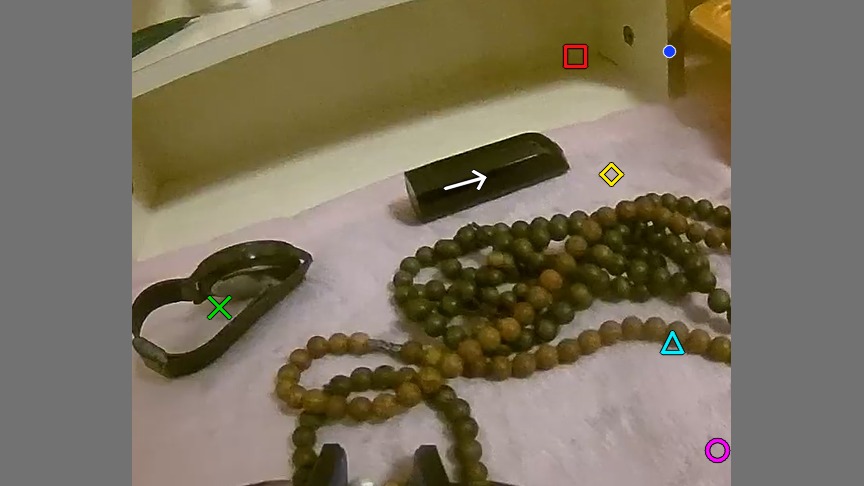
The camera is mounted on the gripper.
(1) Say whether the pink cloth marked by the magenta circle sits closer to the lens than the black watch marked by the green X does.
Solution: Yes
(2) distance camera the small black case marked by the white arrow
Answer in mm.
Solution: 251 mm
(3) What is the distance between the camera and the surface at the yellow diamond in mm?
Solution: 255 mm
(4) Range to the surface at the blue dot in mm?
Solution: 304 mm
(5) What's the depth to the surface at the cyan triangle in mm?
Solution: 174 mm
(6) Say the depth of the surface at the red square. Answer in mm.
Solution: 382 mm
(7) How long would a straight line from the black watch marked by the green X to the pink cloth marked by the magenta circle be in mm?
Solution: 192 mm
